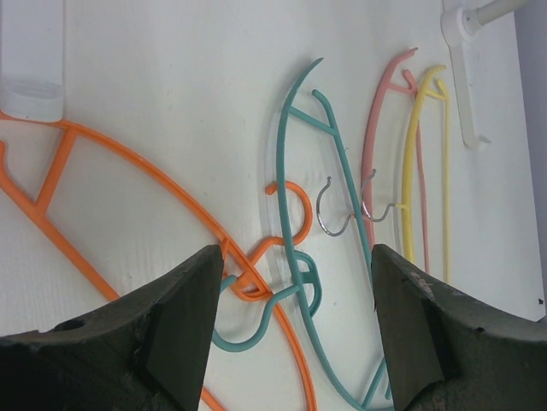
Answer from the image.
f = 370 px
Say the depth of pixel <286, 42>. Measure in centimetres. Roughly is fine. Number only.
35
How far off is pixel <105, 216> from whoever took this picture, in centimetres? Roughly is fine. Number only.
25
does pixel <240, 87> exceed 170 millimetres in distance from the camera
yep
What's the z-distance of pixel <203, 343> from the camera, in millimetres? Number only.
122
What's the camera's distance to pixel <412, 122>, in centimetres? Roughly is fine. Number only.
44
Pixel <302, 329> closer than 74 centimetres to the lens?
yep
